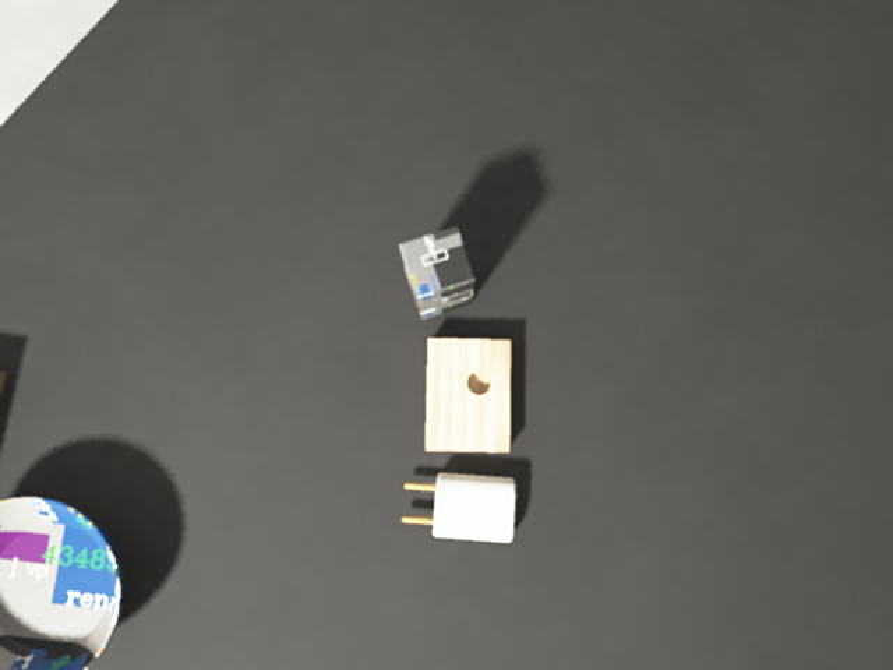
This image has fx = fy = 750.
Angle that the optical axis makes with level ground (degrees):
82
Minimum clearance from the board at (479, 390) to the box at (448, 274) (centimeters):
1.4
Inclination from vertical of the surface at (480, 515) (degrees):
90
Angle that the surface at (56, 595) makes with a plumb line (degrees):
90
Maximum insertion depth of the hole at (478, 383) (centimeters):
0.9
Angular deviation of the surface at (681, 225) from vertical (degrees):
90
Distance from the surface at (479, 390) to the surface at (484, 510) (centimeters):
6.9
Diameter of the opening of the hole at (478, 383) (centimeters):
1.4
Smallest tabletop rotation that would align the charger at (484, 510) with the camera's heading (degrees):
86
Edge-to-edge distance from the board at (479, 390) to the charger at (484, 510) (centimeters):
1.3
